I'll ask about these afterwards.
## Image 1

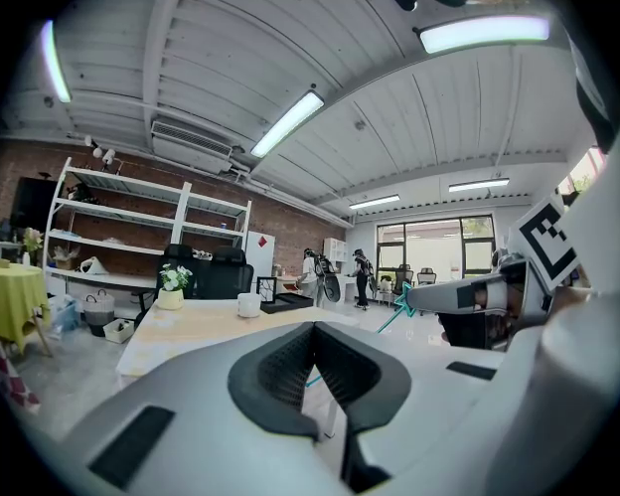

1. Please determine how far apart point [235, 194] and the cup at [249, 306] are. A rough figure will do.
9 ft.
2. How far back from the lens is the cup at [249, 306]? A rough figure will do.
2 ft.
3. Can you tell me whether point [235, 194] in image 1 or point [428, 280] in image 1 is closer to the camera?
Point [235, 194] in image 1.
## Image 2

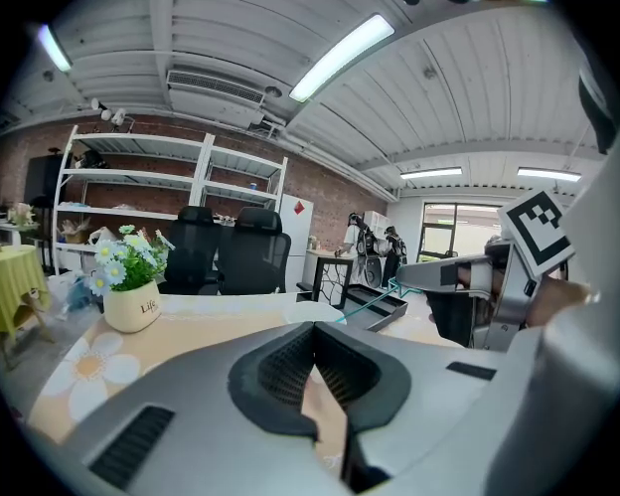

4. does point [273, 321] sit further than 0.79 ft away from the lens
Yes.
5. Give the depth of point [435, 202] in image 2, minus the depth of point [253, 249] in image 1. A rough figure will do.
3 ft.
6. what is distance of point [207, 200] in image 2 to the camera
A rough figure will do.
6 ft.
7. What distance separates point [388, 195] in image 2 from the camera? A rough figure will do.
12 ft.
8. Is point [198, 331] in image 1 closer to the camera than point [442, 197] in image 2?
Yes.
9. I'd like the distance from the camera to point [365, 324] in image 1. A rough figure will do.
8 ft.
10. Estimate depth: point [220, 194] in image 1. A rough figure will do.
8 ft.
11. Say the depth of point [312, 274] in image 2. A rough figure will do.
8 ft.
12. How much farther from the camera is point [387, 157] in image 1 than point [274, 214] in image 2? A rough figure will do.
3 ft.
